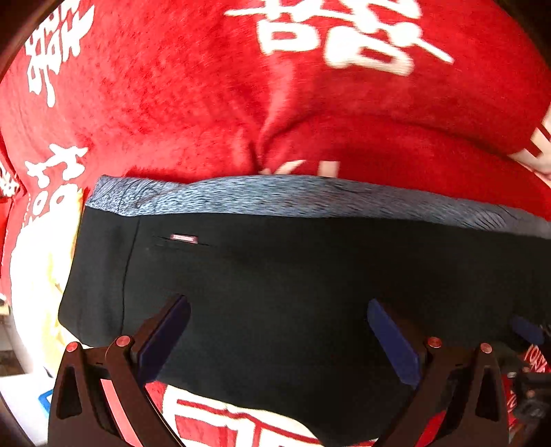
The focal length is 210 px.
From the viewpoint of this photo, the black pants at <292, 272> is 15.7cm away.
The estimated distance from the black pants at <292, 272> to the blue-grey patterned waistband at <275, 196> is 6.6cm.
From the lens, the blue-grey patterned waistband at <275, 196> is about 18.0cm away.
In the depth comparison of the small pink label at <185, 238> and pixel <433, 352>, the closer one is pixel <433, 352>.
Pixel <421, 259> sits 14.8cm from the camera.
Pixel <396, 152> appears at a camera distance of 17.5cm.
Between pixel <301, 379> and pixel <239, 268>, the object deeper in the scene is pixel <239, 268>.
